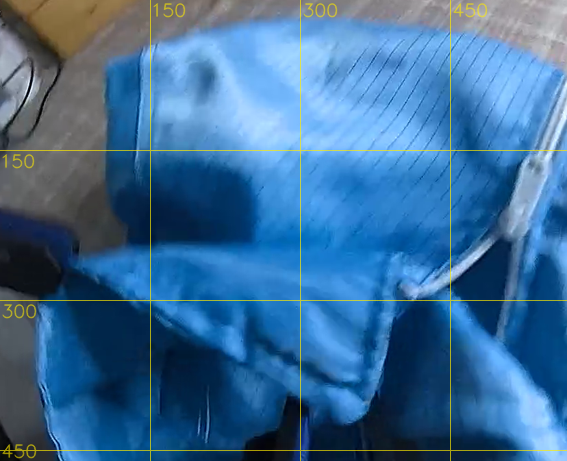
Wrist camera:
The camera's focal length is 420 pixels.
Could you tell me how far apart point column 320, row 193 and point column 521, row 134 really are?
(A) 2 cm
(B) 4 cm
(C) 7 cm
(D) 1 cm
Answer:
C
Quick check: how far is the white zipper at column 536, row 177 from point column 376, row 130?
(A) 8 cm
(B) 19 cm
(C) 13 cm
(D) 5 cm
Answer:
D
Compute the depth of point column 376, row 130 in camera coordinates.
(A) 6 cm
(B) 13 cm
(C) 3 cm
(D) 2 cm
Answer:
B
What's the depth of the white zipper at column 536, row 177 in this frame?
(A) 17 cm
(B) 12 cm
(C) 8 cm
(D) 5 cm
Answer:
B
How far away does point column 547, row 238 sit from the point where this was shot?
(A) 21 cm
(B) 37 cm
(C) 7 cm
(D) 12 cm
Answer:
D
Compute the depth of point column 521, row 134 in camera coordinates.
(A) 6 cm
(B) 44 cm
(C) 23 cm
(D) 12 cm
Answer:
D
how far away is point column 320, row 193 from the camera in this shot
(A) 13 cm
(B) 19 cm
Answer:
A
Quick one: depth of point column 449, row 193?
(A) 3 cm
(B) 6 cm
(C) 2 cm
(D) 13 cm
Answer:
D
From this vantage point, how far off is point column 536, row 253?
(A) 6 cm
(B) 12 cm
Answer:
B
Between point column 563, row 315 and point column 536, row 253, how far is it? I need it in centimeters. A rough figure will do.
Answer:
2 cm
